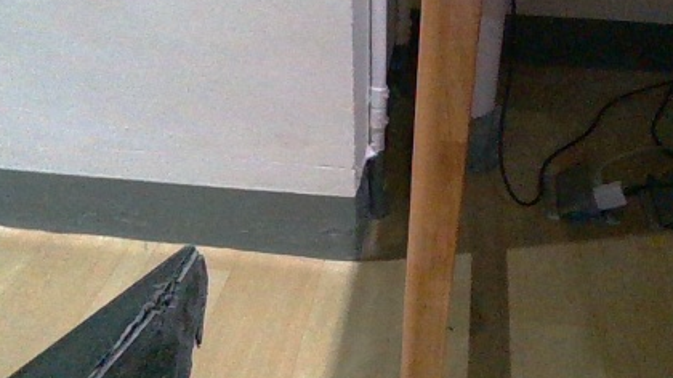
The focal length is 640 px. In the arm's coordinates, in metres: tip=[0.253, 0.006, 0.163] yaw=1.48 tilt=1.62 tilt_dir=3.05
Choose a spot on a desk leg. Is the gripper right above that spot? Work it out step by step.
Desk leg: at (439, 116)
Spot straight below the gripper: below the image
Gap right in the image ≈ 0.022 m
Gap up in the image ≈ 0.326 m
Image right, in the arm's axes = (cos(yaw), sin(yaw)) = (cos(1.48), sin(1.48)) = (0.091, 0.996)
Image up, in the arm's axes = (-sin(yaw), cos(yaw)) = (-0.996, 0.091)
Move = gap right · image right + gap up · image up = 0.022 · (0.091, 0.996) + 0.326 · (-0.996, 0.091) = (-0.323, 0.052) m
New position = tip + move = (0.253, 0.006) + (-0.323, 0.052) = (-0.070, 0.058) m
Distance to move = √((-0.323)² + 0.052²) = 0.327 m
Lined up (within 0.02 m)? 0.327 ≥ 0.02, so no
